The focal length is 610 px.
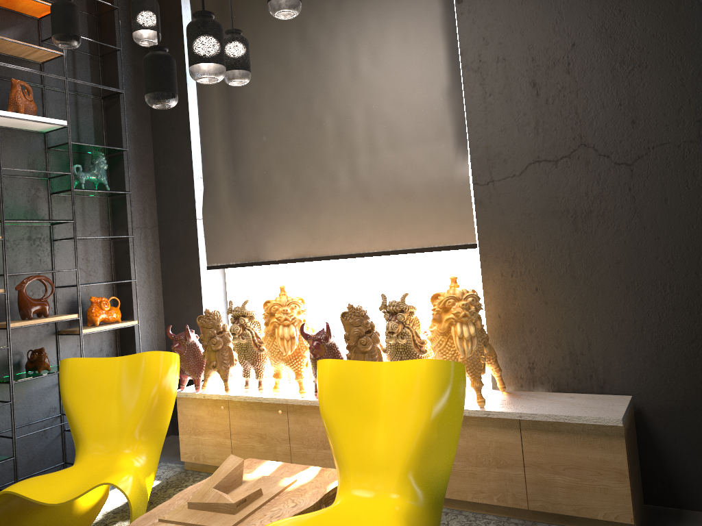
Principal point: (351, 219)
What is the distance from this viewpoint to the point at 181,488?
366 cm

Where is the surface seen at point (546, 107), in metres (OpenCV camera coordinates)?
(1.03, -0.59, 3.19)

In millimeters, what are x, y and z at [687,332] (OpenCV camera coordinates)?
(1583, 534, 2854)

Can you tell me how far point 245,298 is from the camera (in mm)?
5804

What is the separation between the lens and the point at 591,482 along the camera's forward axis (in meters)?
2.70

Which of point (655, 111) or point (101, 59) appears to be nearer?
point (655, 111)

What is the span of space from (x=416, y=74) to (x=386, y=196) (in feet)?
2.59

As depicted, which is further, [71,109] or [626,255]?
[71,109]

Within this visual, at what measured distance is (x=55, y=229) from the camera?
439 centimetres

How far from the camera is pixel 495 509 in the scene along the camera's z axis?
2945mm

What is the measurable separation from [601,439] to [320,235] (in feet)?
7.10

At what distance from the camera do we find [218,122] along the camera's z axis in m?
4.65

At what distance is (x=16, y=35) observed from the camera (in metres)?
4.29

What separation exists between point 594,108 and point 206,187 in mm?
2893

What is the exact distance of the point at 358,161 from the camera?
402cm

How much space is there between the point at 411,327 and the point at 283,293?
2.73 feet

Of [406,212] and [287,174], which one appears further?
[287,174]

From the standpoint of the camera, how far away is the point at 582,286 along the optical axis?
309cm

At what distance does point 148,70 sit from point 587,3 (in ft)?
7.19

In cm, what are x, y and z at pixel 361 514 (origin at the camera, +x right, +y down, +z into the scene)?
(4, 109, 223)

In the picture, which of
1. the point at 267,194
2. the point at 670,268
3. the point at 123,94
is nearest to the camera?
the point at 670,268

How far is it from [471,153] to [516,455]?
5.18ft

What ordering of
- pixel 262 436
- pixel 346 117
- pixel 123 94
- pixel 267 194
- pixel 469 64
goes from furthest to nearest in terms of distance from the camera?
pixel 123 94 > pixel 267 194 > pixel 346 117 > pixel 262 436 > pixel 469 64
